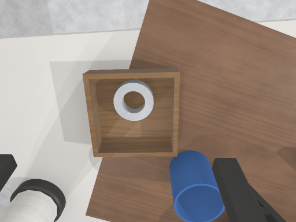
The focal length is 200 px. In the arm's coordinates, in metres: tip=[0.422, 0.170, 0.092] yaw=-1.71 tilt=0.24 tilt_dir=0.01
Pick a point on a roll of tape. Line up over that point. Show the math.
Roll of tape: at (128, 111)
Spot straight below the gripper: (140, 75)
Error right in the picture: about -0.017 m
Error up in the picture: about -0.055 m
Picture right, in the arm's axes = (cos(yaw), sin(yaw)) = (cos(-1.71), sin(-1.71)) = (-0.139, -0.990)
Picture up, in the arm's axes = (-sin(yaw), cos(yaw)) = (0.990, -0.139)
Move = error right * picture right + error up * picture up = -0.017 * (-0.139, -0.990) + (-0.055) * (0.990, -0.139) = (-0.052, 0.024) m
New position = tip + move = (0.422, 0.170) + (-0.052, 0.024) = (0.370, 0.194) m
Length of the move = sqrt((-0.052)^2 + 0.024^2) = 0.057 m
Lined up to begin with (within 0.02 m)? 0.057 >= 0.02, so no
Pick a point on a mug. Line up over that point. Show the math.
Mug: at (195, 197)
Spot straight below the gripper: (140, 75)
Error right in the picture: about 0.090 m
Error up in the picture: about -0.191 m
Picture right, in the arm's axes = (cos(yaw), sin(yaw)) = (cos(-1.71), sin(-1.71)) = (-0.139, -0.990)
Picture up, in the arm's axes = (-sin(yaw), cos(yaw)) = (0.990, -0.139)
Move = error right * picture right + error up * picture up = 0.090 * (-0.139, -0.990) + (-0.191) * (0.990, -0.139) = (-0.202, -0.063) m
New position = tip + move = (0.422, 0.170) + (-0.202, -0.063) = (0.220, 0.107) m
Length of the move = sqrt((-0.202)^2 + (-0.063)^2) = 0.212 m
Lined up to begin with (within 0.02 m)? 0.212 >= 0.02, so no
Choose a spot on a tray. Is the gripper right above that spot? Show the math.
Tray: at (128, 134)
Spot straight below the gripper: (140, 75)
Error right in the picture: about -0.018 m
Error up in the picture: about -0.098 m
Picture right, in the arm's axes = (cos(yaw), sin(yaw)) = (cos(-1.71), sin(-1.71)) = (-0.139, -0.990)
Picture up, in the arm's axes = (-sin(yaw), cos(yaw)) = (0.990, -0.139)
Move = error right * picture right + error up * picture up = -0.018 * (-0.139, -0.990) + (-0.098) * (0.990, -0.139) = (-0.095, 0.031) m
New position = tip + move = (0.422, 0.170) + (-0.095, 0.031) = (0.327, 0.201) m
Length of the move = sqrt((-0.095)^2 + 0.031^2) = 0.100 m
Lined up (within 0.02 m)? 0.100 >= 0.02, so no
